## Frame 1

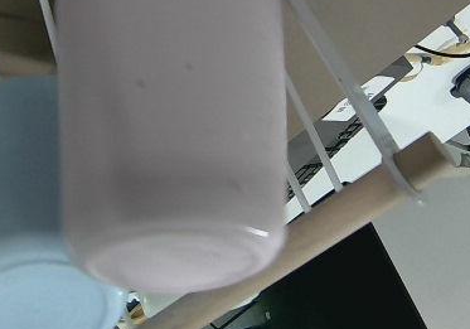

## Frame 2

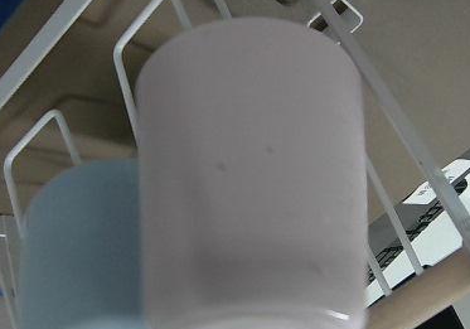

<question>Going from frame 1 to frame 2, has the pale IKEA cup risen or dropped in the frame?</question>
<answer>dropped</answer>
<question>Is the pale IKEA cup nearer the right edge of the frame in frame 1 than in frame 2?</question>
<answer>no</answer>
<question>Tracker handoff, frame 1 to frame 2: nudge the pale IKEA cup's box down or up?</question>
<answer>down</answer>
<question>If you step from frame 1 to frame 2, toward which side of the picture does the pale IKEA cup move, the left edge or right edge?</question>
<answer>right edge</answer>
